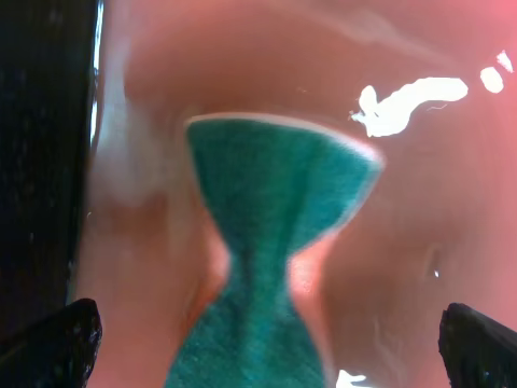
Query: Need to align with the green sponge @ <287, 179>: what's my horizontal and vertical correction? A rough figure will do.
Result: 1 cm right, 3 cm up
